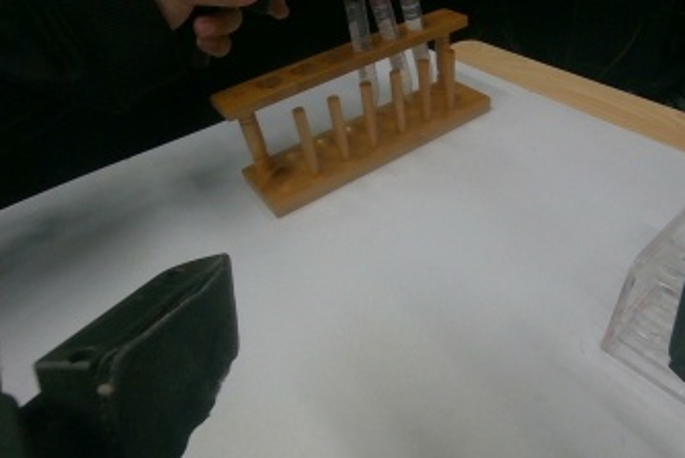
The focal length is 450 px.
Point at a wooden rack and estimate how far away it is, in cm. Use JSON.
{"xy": [294, 175], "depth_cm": 37.7}
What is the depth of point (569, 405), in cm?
23.3
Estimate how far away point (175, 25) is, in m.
0.302
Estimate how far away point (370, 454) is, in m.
0.224
